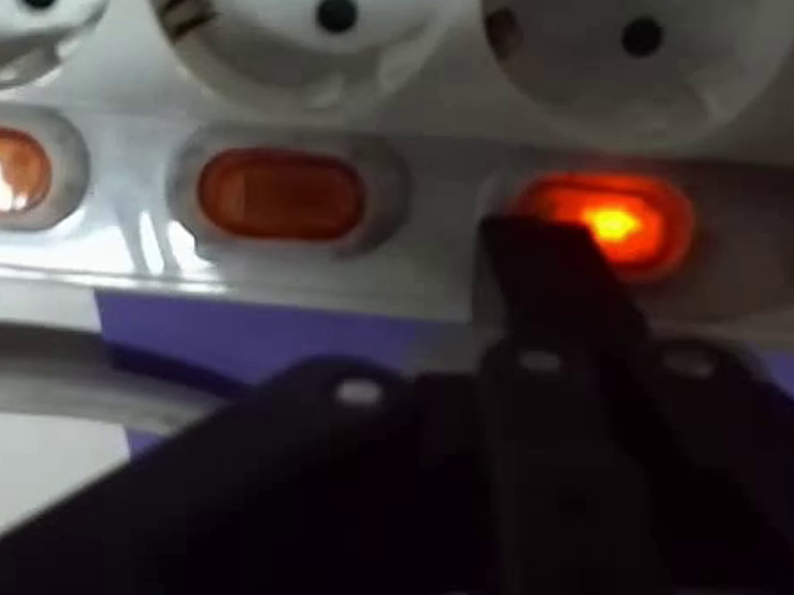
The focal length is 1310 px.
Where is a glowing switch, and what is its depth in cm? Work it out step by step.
Location: (640, 223)
Opposite edges: (554, 174), (687, 252)
Span in the image = √((687 − 554)² + (252 − 174)²) = 154 px
Actual span ≈ 2.0 cm
Distance from the camera = focal length × actual span / span in the image = 1310 × 2.0 / 154 = 17.0 cm
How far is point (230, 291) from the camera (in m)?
0.177
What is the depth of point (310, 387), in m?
0.120
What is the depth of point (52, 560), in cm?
9.6
